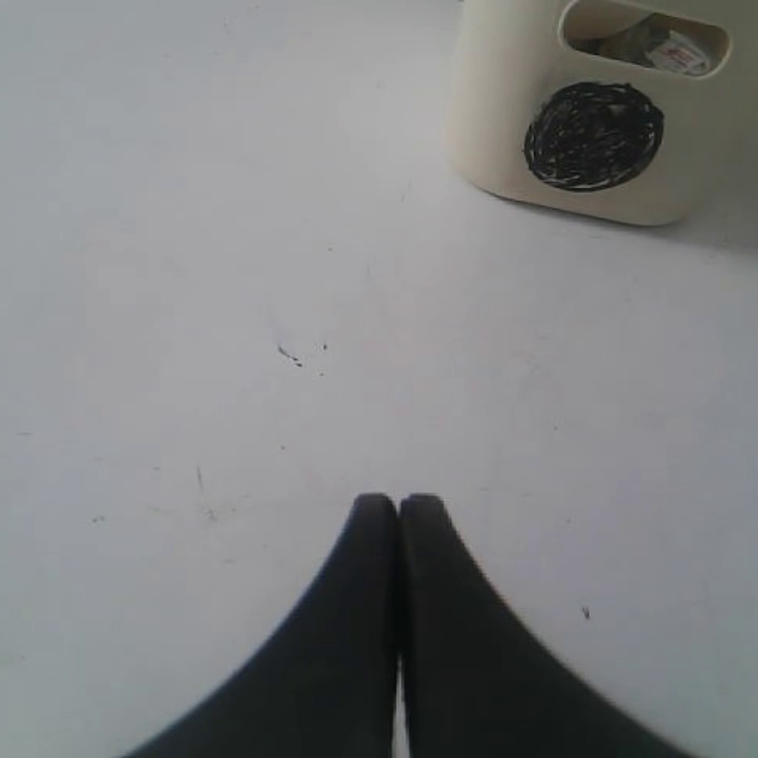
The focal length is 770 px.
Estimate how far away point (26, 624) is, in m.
0.211
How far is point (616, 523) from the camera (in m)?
0.276
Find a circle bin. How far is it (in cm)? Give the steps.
Position in the image: (610, 111)
Endpoints: (449, 112), (757, 112)
Span in the image = 757 - 449 = 308 px
True span ≈ 14.3 cm
Depth = focal length × true span / span in the image = 770 × 14.3 / 308 = 35.8 cm
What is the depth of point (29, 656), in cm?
20.5
